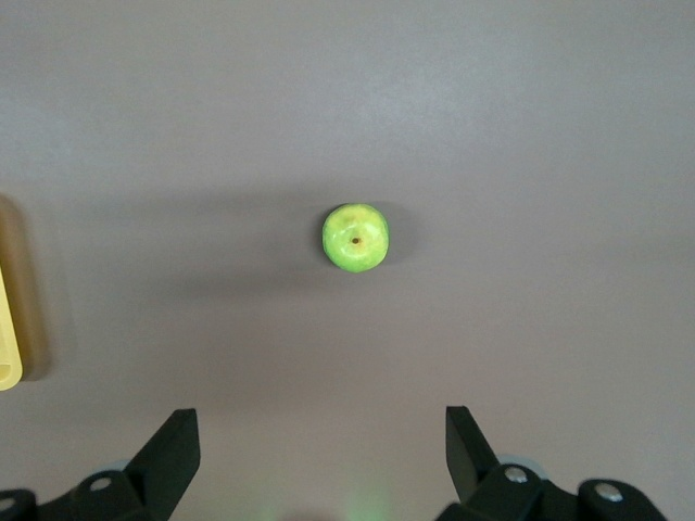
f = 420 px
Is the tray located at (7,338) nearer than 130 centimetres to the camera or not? yes
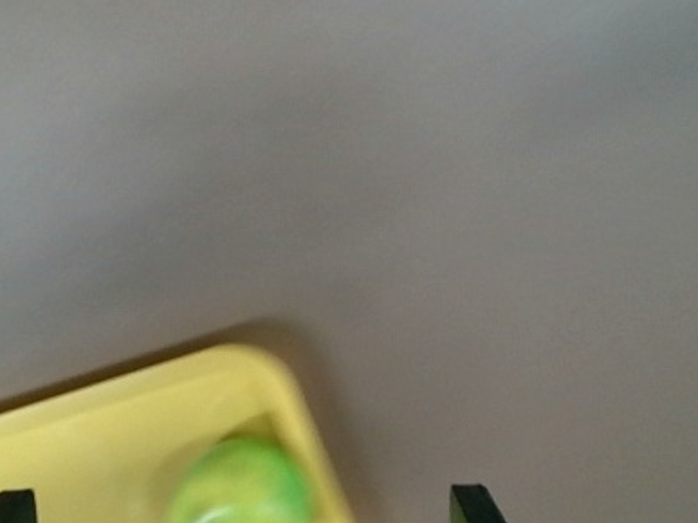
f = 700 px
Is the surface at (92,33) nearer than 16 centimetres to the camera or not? no
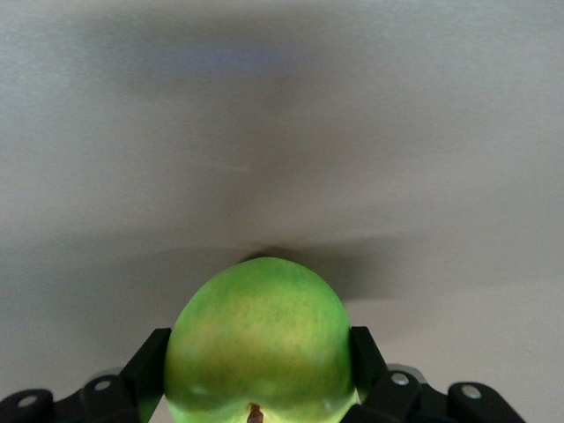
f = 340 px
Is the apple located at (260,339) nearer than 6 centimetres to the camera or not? no
